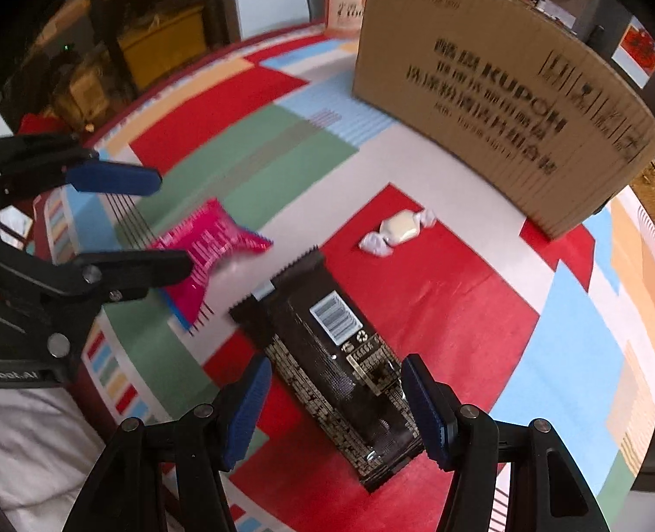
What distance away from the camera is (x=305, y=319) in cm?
12.9

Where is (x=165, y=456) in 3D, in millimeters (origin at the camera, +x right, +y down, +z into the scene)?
(-51, 57, 56)

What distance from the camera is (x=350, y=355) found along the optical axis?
0.123 metres

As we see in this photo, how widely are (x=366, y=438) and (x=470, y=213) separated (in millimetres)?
166

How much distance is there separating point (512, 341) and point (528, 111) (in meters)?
0.154

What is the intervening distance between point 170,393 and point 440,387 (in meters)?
0.144

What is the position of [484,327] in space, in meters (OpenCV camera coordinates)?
(0.098, 0.037, 0.144)

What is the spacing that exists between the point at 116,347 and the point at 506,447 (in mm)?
214

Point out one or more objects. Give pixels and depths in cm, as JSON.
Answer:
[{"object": "black snack packet", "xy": [337, 370], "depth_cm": 12.0}]

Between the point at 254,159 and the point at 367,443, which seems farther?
the point at 254,159

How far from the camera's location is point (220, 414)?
0.234 feet

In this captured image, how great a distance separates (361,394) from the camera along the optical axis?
116 mm

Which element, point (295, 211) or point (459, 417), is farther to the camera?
point (295, 211)

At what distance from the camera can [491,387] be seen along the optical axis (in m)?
0.129

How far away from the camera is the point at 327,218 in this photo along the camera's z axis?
0.559ft

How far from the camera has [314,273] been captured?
14.1 cm

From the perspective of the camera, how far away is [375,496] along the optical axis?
0.105 metres

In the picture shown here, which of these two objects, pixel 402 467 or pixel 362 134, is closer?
pixel 402 467
